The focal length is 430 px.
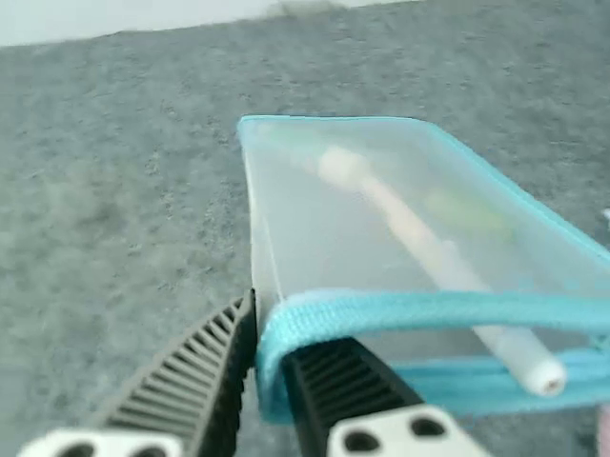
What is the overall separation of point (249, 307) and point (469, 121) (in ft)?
0.770

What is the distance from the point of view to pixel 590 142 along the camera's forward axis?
27.6 centimetres

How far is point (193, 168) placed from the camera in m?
0.279

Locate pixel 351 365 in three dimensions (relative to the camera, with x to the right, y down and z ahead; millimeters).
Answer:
(11, 31, 98)

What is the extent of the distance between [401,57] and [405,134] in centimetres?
10.6

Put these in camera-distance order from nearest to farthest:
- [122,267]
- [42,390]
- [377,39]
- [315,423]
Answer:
1. [315,423]
2. [42,390]
3. [122,267]
4. [377,39]

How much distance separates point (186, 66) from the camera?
0.354m

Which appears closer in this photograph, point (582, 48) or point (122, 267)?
point (122, 267)

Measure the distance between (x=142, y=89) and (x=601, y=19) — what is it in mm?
389

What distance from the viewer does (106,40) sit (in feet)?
1.261

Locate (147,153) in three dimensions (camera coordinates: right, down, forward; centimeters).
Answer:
(-10.5, -5.0, 29.0)

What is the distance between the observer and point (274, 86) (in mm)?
331

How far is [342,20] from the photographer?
0.385 metres

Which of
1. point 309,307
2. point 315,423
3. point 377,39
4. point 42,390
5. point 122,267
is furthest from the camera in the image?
point 377,39

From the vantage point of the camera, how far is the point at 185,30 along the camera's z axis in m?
0.389

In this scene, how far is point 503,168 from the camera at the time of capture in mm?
266

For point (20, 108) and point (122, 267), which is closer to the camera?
point (122, 267)

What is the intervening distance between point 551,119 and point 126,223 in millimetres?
283

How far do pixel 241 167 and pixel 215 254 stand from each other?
0.069 metres

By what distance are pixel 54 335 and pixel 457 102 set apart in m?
0.288

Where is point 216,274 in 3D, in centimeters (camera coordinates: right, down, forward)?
(-4.6, 2.4, 22.8)

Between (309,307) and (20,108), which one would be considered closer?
(309,307)

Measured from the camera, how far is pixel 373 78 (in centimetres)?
33.1
